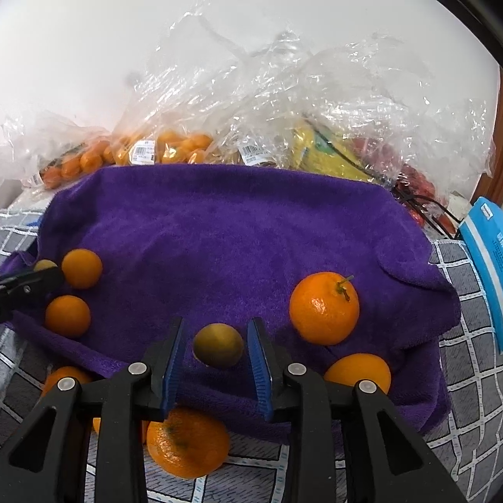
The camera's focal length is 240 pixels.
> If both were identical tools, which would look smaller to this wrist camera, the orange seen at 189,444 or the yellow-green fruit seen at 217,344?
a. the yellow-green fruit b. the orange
a
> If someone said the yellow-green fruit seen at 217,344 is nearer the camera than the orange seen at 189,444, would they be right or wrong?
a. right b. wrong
b
